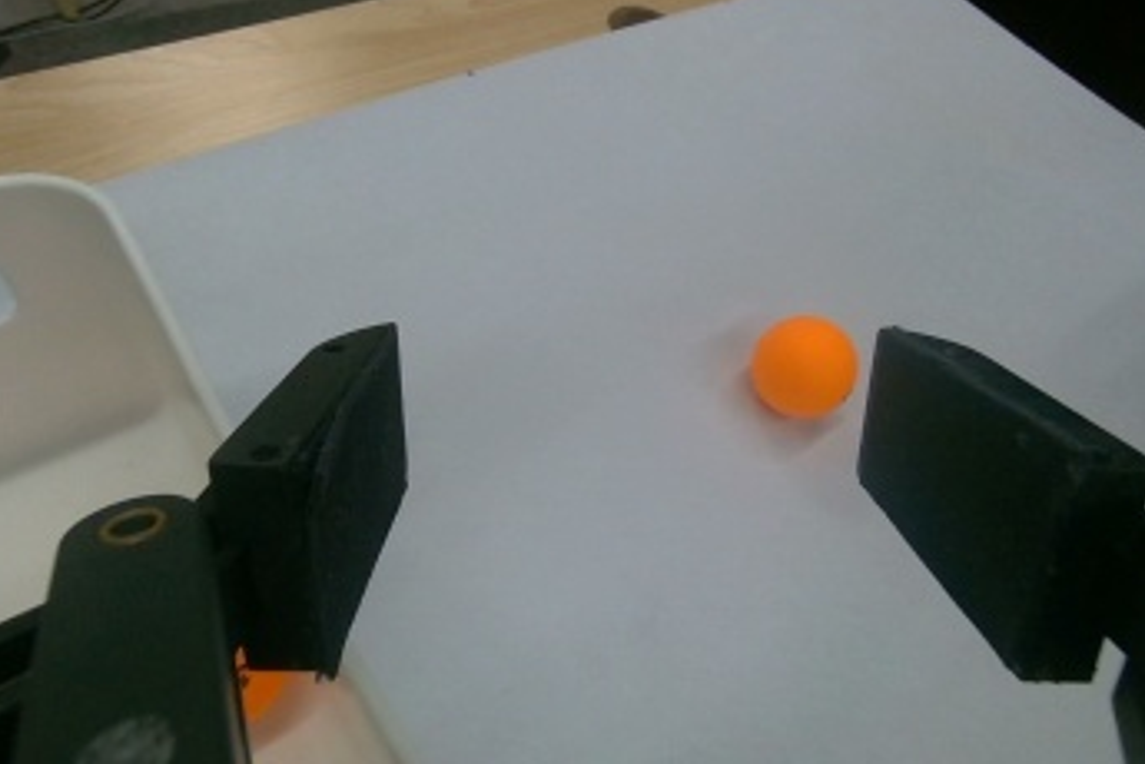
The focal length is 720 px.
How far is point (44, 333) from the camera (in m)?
0.199
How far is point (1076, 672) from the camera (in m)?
0.074
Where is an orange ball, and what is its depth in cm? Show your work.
Location: (801, 357)
Opposite edges: (751, 367), (854, 367)
Size in the image = 854 - 751 = 103 px
True size ≈ 3.8 cm
Depth = focal length · true size / size in the image = 720 · 3.8 / 103 = 26.6 cm
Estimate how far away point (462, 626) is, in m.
0.227
